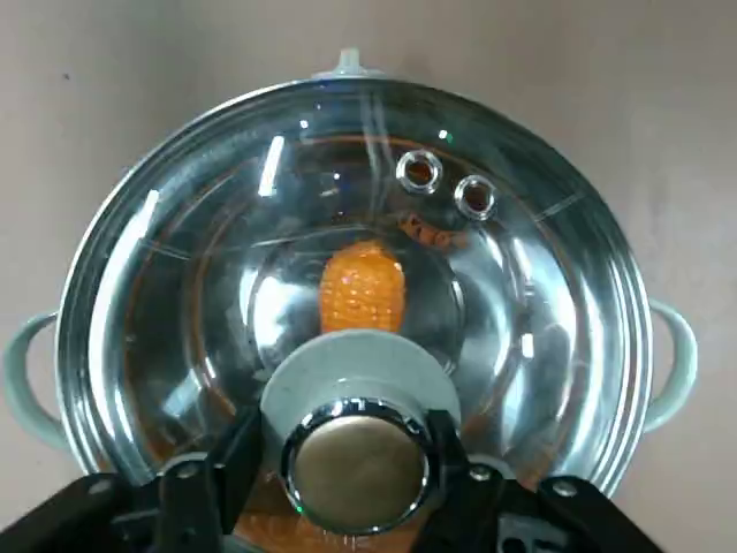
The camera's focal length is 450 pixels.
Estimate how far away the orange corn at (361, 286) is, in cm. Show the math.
Actual size ≈ 4.1 cm
Opposite edges: (319, 286), (405, 286)
Apparent size = 405 - 319 = 86 px
Depth = focal length × actual size / apparent size = 450 × 4.1 / 86 = 21.5 cm
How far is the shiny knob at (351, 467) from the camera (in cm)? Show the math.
Actual size ≈ 4.2 cm
Opposite edges: (283, 467), (428, 467)
Apparent size = 428 - 283 = 145 px
Depth = focal length × actual size / apparent size = 450 × 4.2 / 145 = 13.0 cm
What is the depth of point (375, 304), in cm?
20.7
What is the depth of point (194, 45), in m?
0.275
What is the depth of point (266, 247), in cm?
21.2
